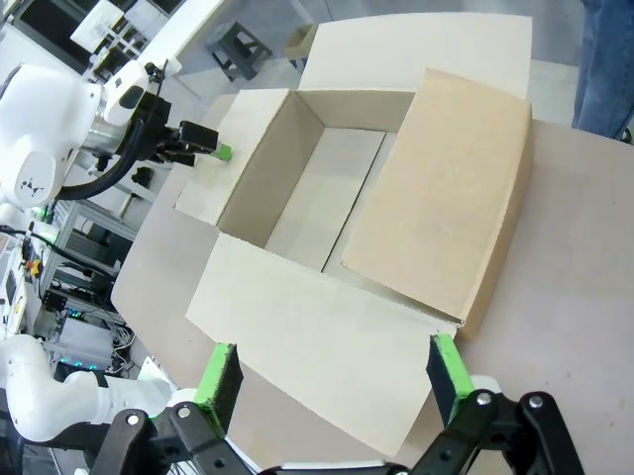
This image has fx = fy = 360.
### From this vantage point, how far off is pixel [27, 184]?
32.3 cm.

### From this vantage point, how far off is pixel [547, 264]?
34.3 cm.

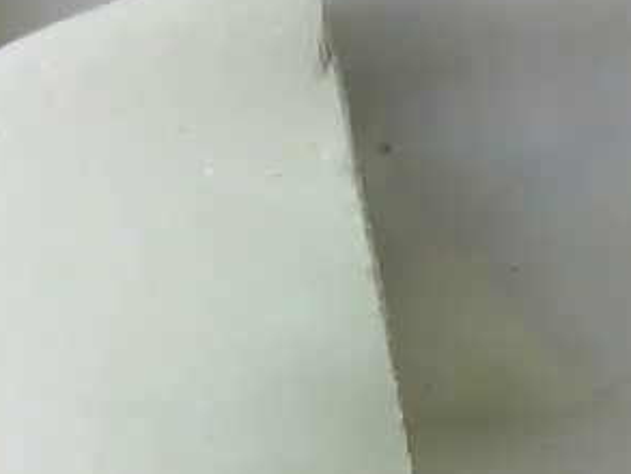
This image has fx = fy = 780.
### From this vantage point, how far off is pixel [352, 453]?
13.9 cm.

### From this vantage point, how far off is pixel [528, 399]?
26.7 cm.

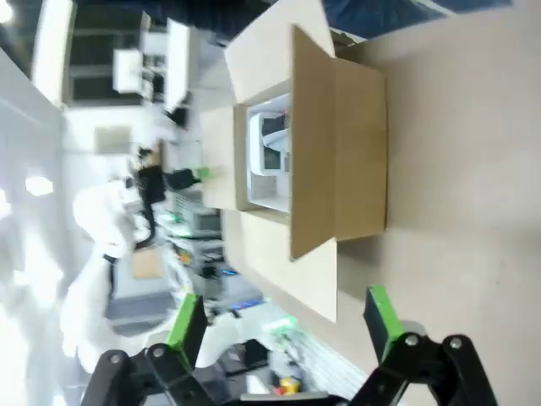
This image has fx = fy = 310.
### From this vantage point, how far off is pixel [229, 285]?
253.5 cm.

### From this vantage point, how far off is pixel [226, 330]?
91.6 cm.

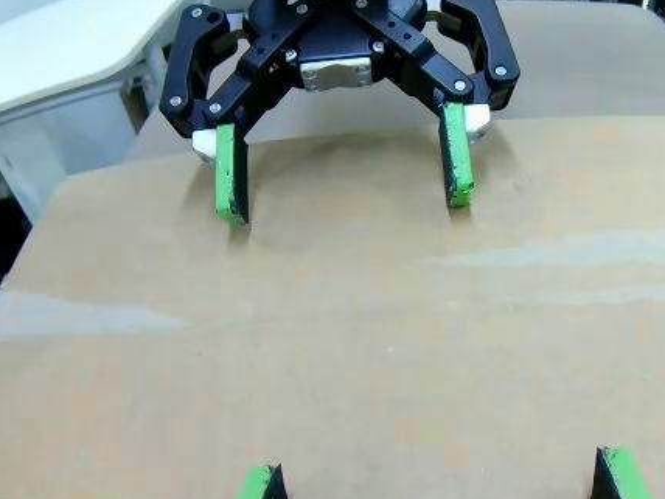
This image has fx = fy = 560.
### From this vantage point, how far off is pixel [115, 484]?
16.3 cm.

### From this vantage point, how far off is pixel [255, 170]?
27.6 cm.

